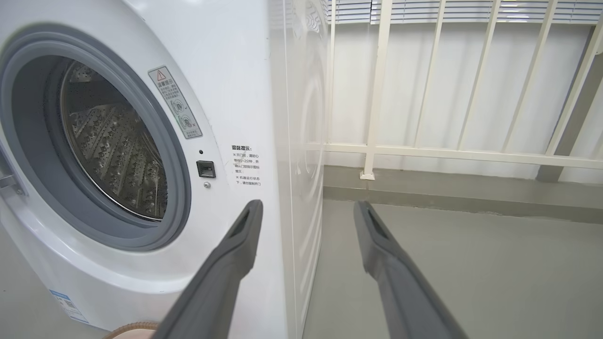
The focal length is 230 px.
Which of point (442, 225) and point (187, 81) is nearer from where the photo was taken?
point (187, 81)

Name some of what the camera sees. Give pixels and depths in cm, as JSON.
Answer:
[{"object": "white railing", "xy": [471, 94], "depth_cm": 100.3}]

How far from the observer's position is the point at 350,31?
1098 mm

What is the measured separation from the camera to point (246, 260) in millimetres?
85

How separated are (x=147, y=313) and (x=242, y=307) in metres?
0.235

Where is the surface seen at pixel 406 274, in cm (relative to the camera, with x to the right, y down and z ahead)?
(3.3, 2.6, 7.0)

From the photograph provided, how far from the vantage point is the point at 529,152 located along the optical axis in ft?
3.536

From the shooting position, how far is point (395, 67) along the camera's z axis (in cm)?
112.2

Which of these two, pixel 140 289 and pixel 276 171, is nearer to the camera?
pixel 276 171

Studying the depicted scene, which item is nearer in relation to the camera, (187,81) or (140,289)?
(187,81)

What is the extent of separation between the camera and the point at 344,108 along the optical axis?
1247 mm

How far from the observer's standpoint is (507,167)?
47.04 inches

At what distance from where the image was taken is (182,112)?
271 mm

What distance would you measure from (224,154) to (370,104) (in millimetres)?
1121

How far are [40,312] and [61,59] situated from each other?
0.757 m

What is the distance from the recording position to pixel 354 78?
117.5cm

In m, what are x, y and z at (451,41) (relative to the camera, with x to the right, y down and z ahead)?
(0.694, -0.670, 1.015)

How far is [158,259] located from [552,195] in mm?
1571
